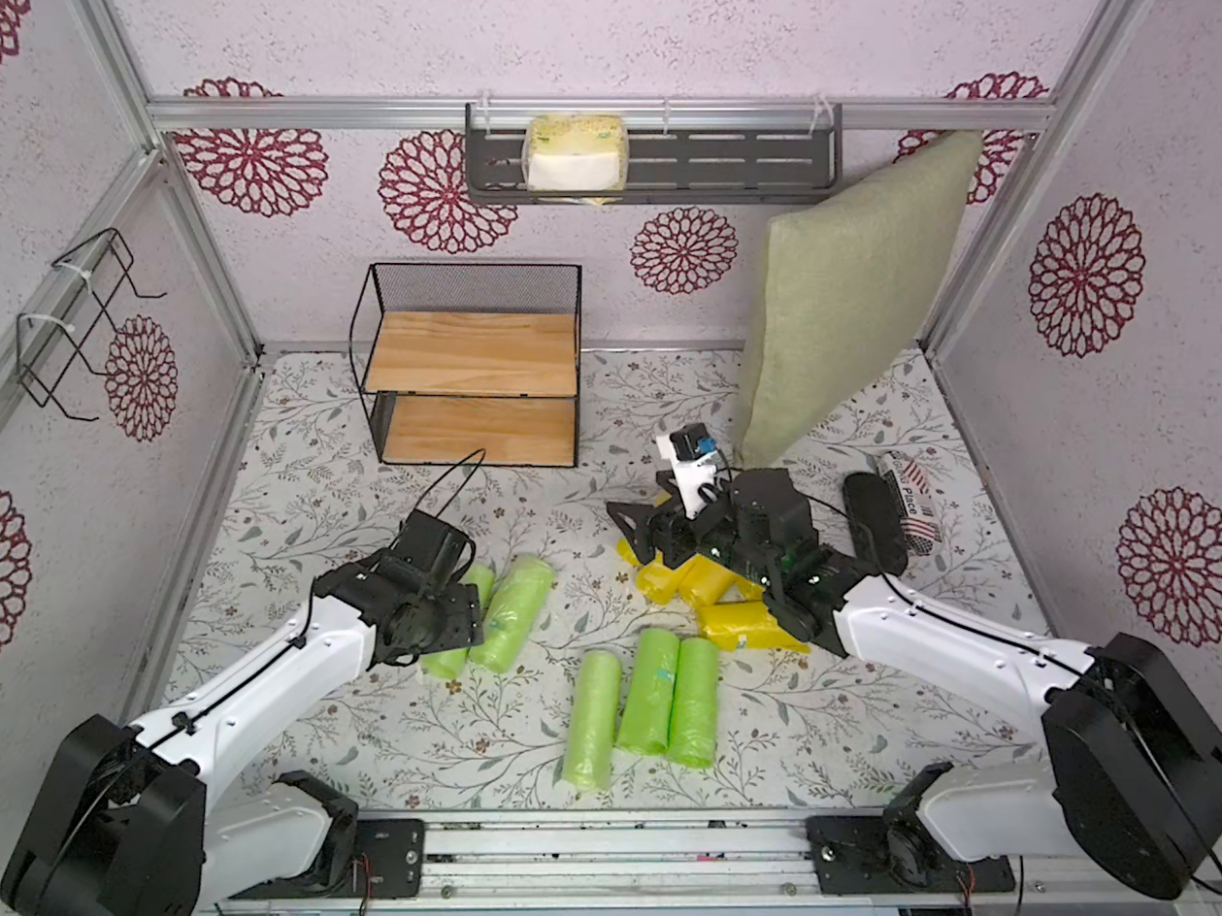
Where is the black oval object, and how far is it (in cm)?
(880, 494), 102.4 cm
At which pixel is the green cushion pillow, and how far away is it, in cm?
(851, 272), 85.9 cm
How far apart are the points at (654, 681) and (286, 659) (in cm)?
45.1
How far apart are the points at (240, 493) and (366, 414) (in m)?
0.239
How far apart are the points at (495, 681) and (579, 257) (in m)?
0.649
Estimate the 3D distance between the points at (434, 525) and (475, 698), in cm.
29.5
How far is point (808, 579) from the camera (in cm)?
64.8
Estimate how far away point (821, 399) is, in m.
0.983
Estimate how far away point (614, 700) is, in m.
0.828
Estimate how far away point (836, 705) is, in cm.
86.2
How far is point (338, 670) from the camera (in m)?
0.555
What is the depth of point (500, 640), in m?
0.875
